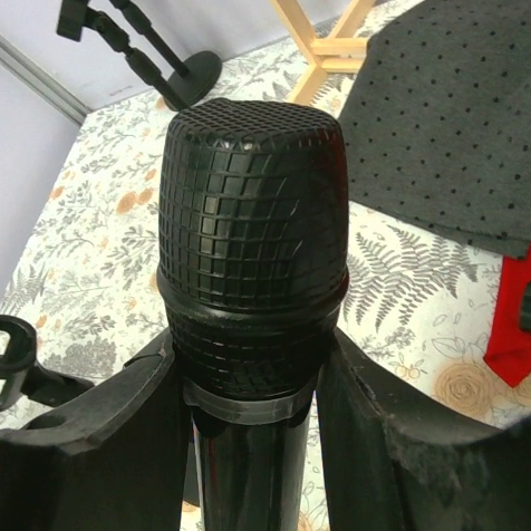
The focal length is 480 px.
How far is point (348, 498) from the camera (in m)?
0.09
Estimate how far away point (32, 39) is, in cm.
82.0
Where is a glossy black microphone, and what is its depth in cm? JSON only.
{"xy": [254, 184], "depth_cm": 8.6}
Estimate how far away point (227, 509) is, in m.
0.14
